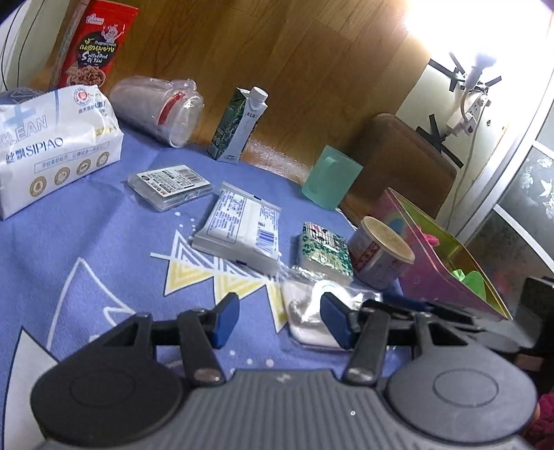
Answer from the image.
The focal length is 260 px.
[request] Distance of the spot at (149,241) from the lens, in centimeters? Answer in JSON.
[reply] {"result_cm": 17.6}
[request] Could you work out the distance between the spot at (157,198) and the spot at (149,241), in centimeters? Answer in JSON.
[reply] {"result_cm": 4.8}
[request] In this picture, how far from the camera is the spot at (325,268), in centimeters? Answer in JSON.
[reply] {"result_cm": 24.1}
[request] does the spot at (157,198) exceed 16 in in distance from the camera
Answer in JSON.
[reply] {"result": false}
